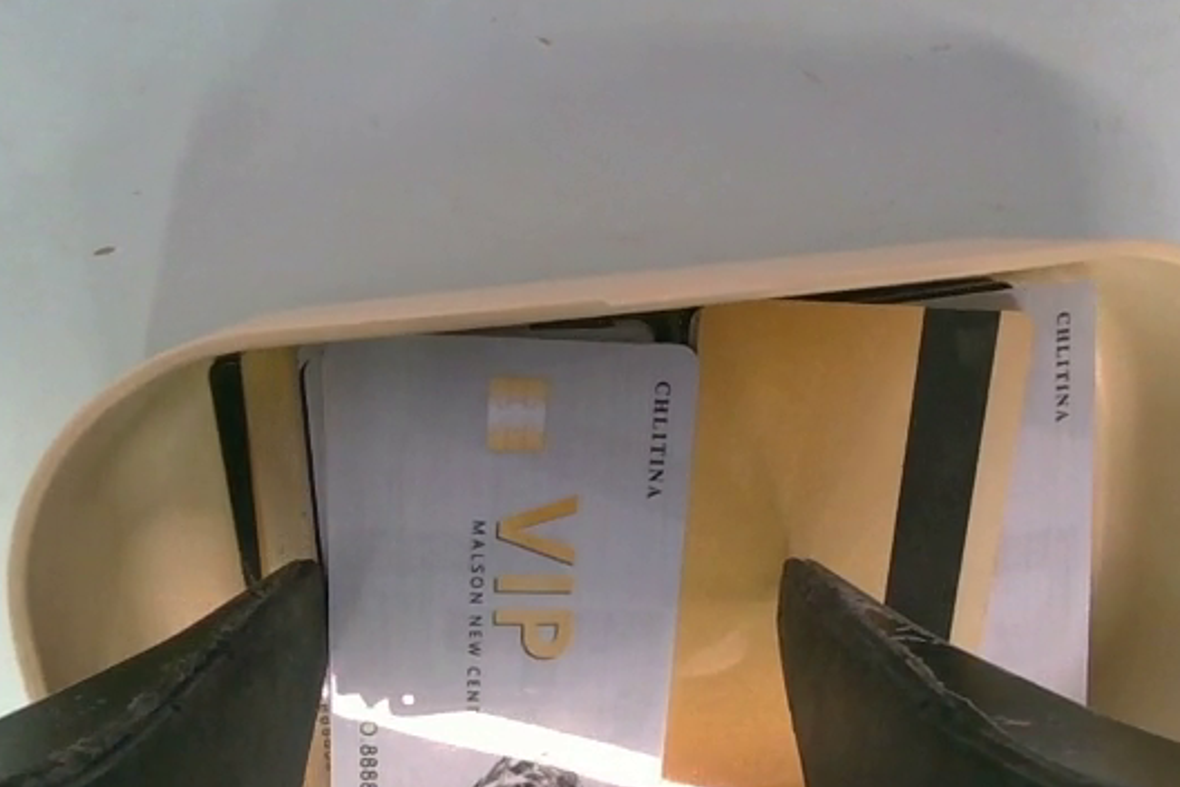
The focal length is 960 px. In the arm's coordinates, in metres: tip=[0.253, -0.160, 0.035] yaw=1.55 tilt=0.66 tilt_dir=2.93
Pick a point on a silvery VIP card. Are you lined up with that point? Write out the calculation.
Silvery VIP card: pixel (506, 443)
Going straight down, the gripper lands at: (551, 585)
Gap right in the picture: about -0.006 m
Gap up in the picture: about 0.023 m
Picture right, in the arm's axes = (cos(yaw), sin(yaw)) = (cos(1.55), sin(1.55)) = (0.021, 1.000)
Picture up, in the arm's axes = (-sin(yaw), cos(yaw)) = (-1.000, 0.021)
Move = gap right * picture right + gap up * picture up = -0.006 * (0.021, 1.000) + 0.023 * (-1.000, 0.021) = (-0.023, -0.006) m
Target = tip + move = (0.253, -0.160) + (-0.023, -0.006) = (0.230, -0.166) m
Length of the move = sqrt((-0.023)^2 + (-0.006)^2) = 0.024 m
Lined up (within 0.02 m)? 0.024 >= 0.02, so no
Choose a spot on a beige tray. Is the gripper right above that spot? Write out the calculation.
Beige tray: pixel (126, 566)
Going straight down, the gripper lands at: (551, 585)
Gap right in the picture: about -0.064 m
Gap up in the picture: about 0.005 m
Picture right, in the arm's axes = (cos(yaw), sin(yaw)) = (cos(1.55), sin(1.55)) = (0.021, 1.000)
Picture up, in the arm's axes = (-sin(yaw), cos(yaw)) = (-1.000, 0.021)
Move = gap right * picture right + gap up * picture up = -0.064 * (0.021, 1.000) + 0.005 * (-1.000, 0.021) = (-0.006, -0.064) m
Target = tip + move = (0.253, -0.160) + (-0.006, -0.064) = (0.247, -0.224) m
Length of the move = sqrt((-0.006)^2 + (-0.064)^2) = 0.064 m
Lined up (within 0.02 m)? 0.064 >= 0.02, so no
